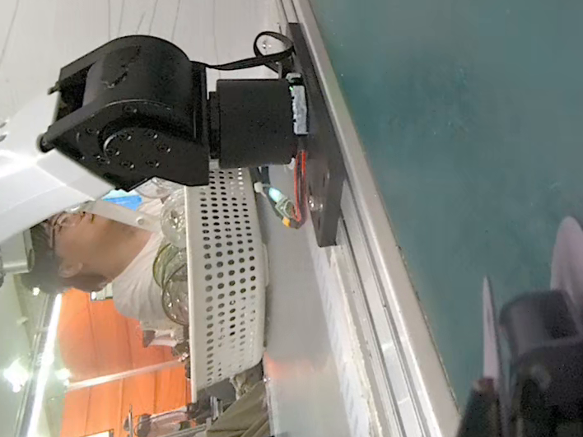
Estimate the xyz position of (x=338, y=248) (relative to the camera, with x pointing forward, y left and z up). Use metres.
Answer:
(0.373, -0.031, -0.017)

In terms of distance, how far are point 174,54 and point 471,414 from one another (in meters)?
0.36

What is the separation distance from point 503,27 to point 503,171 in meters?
0.04

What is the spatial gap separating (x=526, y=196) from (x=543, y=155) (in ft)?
0.05

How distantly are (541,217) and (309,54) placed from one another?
0.31 meters

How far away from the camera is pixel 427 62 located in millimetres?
210

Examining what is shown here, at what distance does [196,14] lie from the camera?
2.336ft

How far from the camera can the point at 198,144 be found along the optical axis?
0.40 meters

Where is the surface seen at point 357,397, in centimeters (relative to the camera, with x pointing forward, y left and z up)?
(34.1, -4.0, -9.2)

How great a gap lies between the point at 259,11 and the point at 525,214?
62.0cm

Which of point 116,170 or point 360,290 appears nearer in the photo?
point 360,290

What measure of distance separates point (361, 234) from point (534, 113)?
0.18 metres

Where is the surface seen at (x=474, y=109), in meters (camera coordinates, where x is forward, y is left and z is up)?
(0.172, -0.057, 0.032)

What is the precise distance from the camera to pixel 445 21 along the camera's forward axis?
18.8 centimetres

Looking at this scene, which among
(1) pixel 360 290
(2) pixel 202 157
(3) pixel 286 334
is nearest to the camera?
(1) pixel 360 290

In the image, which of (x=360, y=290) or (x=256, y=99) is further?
(x=256, y=99)

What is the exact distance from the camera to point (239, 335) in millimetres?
815

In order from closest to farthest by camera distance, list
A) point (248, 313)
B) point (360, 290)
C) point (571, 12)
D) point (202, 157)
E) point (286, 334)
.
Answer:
point (571, 12) → point (360, 290) → point (202, 157) → point (286, 334) → point (248, 313)

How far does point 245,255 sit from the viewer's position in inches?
30.51

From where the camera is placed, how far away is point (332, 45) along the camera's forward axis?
1.191 feet

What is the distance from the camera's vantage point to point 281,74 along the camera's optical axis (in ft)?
1.50

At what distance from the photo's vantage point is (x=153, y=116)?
1.264ft

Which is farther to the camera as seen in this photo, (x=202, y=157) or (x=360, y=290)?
(x=202, y=157)
